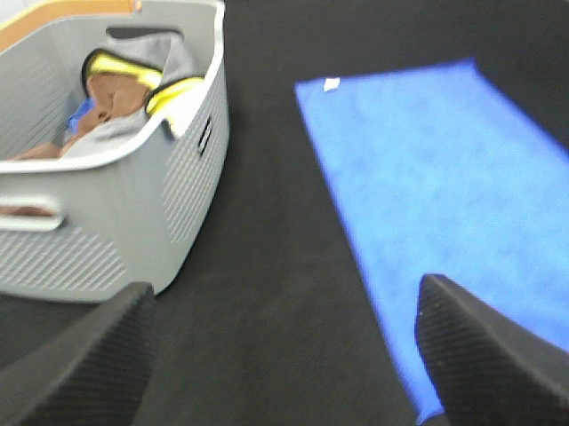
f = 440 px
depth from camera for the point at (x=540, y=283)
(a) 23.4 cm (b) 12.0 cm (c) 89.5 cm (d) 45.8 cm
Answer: (d)
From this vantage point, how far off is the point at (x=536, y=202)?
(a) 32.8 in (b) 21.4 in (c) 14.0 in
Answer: (b)
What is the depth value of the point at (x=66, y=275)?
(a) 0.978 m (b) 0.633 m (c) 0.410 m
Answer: (c)
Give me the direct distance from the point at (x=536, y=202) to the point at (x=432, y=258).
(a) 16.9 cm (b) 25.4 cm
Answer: (a)
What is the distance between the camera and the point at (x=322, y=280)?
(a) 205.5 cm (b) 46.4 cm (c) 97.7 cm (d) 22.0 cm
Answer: (b)
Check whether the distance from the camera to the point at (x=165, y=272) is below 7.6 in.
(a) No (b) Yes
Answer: (a)
